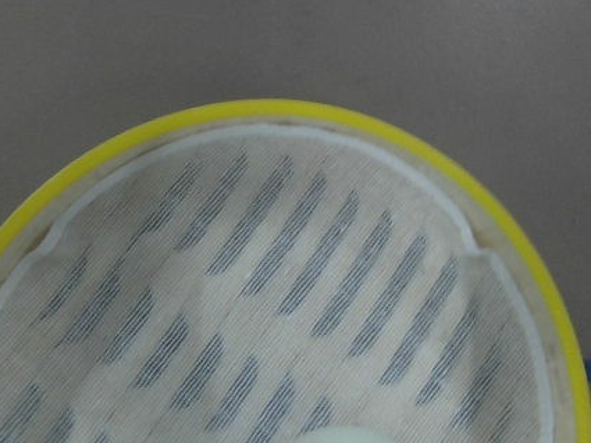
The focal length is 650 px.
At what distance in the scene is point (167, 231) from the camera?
0.249 metres

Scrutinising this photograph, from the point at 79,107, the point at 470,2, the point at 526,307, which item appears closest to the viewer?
the point at 526,307

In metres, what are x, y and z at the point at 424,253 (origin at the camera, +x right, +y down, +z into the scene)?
(0.051, 0.013, 0.255)

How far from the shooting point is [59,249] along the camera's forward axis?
236 mm

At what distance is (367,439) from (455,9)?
20.0cm

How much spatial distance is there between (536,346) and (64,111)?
21.8cm

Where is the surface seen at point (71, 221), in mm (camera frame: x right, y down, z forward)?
(-81, 0, 236)

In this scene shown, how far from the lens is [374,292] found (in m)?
0.253

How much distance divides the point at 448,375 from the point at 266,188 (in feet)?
0.330

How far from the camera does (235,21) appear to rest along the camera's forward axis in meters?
0.296

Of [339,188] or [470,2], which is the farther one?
[470,2]

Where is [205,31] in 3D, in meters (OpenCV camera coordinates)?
(-0.042, -0.088, 0.294)

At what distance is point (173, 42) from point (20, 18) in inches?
2.72

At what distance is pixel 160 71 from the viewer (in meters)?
0.290

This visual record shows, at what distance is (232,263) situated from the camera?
0.823ft

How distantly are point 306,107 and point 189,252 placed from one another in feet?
0.238

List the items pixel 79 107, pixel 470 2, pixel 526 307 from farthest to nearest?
pixel 470 2 > pixel 79 107 > pixel 526 307

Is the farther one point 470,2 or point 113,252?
point 470,2

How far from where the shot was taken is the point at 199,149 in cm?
24.1

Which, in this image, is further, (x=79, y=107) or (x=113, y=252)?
(x=79, y=107)

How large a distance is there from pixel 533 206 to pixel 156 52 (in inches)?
7.30

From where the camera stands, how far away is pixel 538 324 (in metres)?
0.238

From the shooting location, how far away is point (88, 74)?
28.8 centimetres
